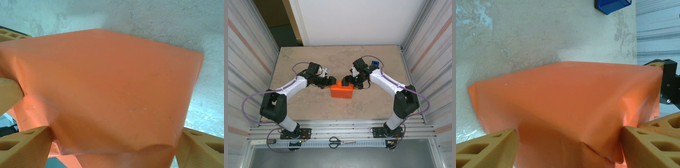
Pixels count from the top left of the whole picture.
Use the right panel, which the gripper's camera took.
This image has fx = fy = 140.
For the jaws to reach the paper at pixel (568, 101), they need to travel 0 mm to the right, 22 mm up and 5 mm forward.
